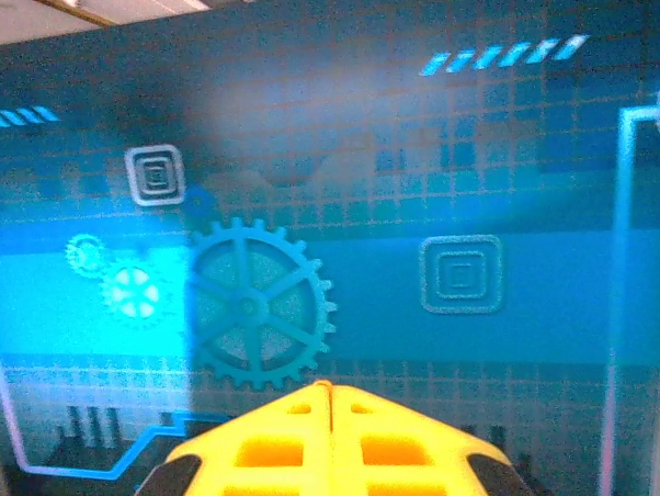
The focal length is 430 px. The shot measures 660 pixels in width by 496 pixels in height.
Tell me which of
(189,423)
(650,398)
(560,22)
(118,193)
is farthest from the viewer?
(189,423)

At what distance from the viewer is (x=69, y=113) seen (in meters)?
0.671

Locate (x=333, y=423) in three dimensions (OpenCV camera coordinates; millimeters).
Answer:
(1, 31, 77)

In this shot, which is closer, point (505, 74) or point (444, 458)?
point (444, 458)

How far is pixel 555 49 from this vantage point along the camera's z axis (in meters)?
0.525

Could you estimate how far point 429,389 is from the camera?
2.142 feet

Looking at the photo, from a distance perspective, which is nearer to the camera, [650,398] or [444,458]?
[444,458]

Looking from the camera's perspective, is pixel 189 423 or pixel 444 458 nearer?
pixel 444 458

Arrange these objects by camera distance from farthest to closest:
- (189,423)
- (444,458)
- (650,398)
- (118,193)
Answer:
(189,423) > (118,193) > (650,398) > (444,458)

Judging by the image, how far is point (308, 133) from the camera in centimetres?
60.7

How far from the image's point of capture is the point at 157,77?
2.066 feet

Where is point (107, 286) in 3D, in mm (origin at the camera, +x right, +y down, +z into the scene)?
(-381, 67, 729)

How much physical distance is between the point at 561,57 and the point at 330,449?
0.601 meters

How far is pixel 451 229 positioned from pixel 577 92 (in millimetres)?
227

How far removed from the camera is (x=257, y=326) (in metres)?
0.691

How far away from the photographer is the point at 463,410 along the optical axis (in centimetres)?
64.9

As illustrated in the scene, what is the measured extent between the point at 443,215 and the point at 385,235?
0.085 meters

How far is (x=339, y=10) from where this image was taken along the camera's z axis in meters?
0.561

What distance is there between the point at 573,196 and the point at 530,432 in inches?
13.79

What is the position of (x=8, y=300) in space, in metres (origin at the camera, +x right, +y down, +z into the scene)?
(-0.592, 0.096, 0.776)

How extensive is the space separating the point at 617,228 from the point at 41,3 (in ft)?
12.311

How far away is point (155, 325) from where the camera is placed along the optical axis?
0.728 metres

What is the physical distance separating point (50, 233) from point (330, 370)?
531mm
